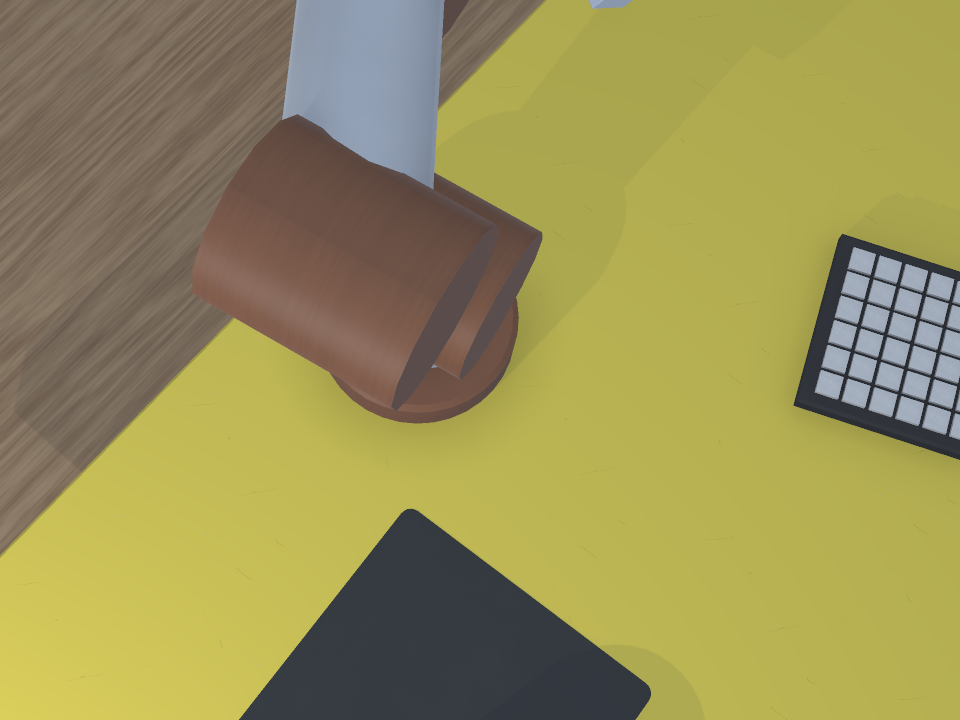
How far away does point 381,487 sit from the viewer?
3.462 ft

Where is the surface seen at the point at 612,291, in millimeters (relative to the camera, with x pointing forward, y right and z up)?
(1107, 92, 48)

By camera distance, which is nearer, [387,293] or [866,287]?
[387,293]

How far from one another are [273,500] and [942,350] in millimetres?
466

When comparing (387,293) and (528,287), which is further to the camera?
(528,287)

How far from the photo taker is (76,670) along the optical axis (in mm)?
1007

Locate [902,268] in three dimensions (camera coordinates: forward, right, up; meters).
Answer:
(1.111, 0.295, 0.064)

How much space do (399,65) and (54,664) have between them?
464 millimetres

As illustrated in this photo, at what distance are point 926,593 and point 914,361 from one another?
15.7 centimetres

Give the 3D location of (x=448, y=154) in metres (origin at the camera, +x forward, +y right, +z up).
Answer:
(1.131, -0.022, 0.146)

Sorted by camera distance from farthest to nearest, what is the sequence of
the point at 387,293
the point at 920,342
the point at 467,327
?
the point at 920,342, the point at 467,327, the point at 387,293

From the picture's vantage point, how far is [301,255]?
0.722 metres

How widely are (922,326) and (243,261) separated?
1.815 ft

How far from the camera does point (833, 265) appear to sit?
111.1 cm

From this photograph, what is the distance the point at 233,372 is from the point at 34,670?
0.757 ft

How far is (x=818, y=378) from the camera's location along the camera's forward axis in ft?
3.548

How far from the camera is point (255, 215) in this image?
724mm

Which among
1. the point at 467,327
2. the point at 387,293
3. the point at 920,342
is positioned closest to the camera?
the point at 387,293

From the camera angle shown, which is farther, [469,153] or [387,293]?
[469,153]

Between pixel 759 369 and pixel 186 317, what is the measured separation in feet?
3.173

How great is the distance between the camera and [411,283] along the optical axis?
0.716 meters

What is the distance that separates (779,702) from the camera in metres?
1.029

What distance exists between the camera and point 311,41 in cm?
80.1
